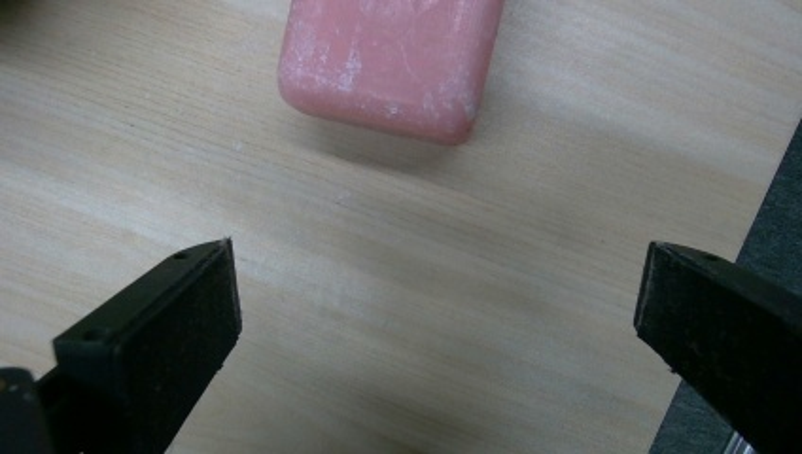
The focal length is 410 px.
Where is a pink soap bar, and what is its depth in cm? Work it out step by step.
Position in the image: (384, 59)
Endpoints: (285, 32), (485, 74)
Span in pixels = √((485 − 285)² + (74 − 32)²) = 204 px
Physical span ≈ 5.1 cm
Depth = focal length × physical span ÷ span in pixels = 410 × 5.1 ÷ 204 = 10.2 cm
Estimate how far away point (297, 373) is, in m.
0.143
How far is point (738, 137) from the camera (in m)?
0.123
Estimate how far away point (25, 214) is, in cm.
14.5
